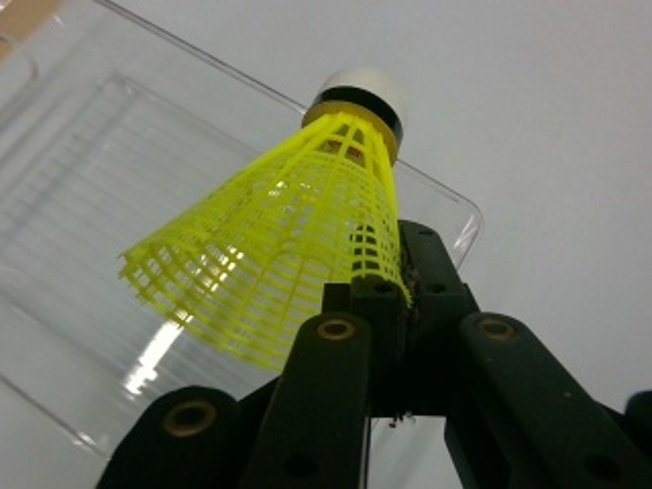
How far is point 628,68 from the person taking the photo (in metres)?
0.28

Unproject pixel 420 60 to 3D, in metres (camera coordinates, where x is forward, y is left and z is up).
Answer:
(0.290, -0.063, 0.123)

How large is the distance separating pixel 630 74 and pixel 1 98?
0.41 metres

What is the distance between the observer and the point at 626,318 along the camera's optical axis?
0.24m

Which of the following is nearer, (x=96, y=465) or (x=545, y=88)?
(x=96, y=465)

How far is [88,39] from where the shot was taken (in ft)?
1.00

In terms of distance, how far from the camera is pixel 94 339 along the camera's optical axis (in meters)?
0.25

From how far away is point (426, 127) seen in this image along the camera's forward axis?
0.28m

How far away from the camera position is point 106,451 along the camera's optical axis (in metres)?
0.23

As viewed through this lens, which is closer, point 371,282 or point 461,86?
point 371,282

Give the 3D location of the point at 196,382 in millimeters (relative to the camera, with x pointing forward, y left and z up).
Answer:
(240, 69, -74)

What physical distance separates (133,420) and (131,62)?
0.733ft

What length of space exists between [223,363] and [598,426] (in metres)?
0.21

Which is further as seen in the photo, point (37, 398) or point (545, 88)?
point (545, 88)

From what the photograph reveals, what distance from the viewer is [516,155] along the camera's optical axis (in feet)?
0.88

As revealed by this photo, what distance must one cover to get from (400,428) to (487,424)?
18.2cm

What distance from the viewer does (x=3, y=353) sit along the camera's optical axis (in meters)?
0.25

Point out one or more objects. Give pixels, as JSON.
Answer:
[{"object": "yellow shuttlecock", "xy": [294, 239]}]
